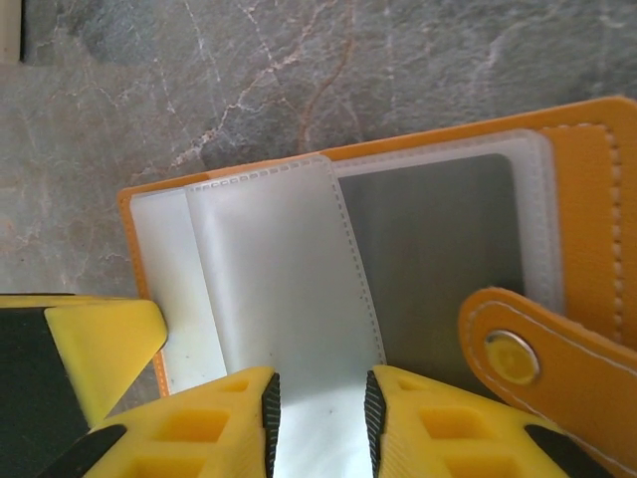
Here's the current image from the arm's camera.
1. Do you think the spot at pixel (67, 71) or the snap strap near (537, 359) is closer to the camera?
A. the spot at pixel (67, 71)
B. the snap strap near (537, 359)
B.
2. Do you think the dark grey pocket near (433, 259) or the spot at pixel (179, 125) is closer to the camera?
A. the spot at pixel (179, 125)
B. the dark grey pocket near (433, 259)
B.
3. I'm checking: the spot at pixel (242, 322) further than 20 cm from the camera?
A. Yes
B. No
B.
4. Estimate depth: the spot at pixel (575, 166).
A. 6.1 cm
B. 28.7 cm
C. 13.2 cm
A.
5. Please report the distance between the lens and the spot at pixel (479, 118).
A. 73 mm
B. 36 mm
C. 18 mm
A.
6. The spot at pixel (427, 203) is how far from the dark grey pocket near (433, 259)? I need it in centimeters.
1.2 cm
